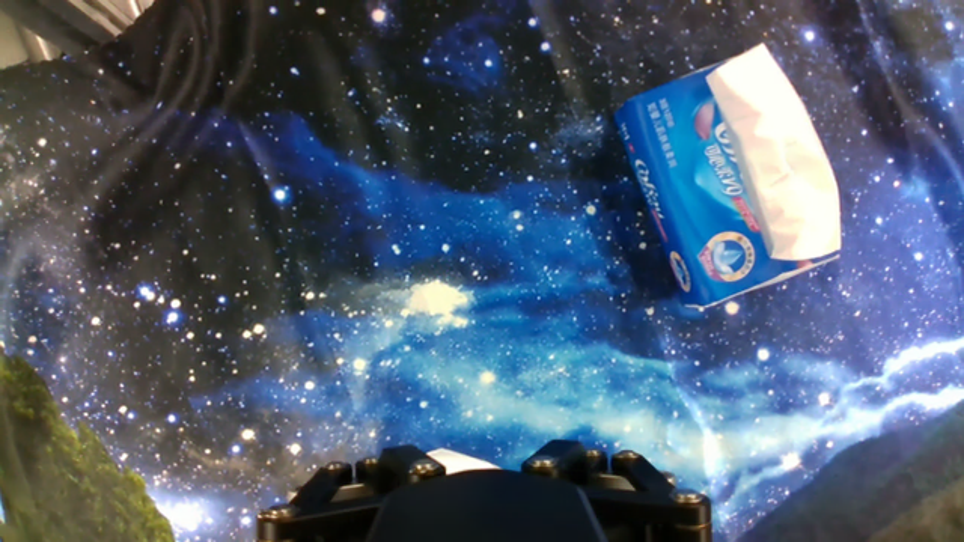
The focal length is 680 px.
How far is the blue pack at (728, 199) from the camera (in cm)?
41.5
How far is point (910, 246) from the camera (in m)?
0.476
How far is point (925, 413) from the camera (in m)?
0.475
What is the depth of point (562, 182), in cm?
46.0
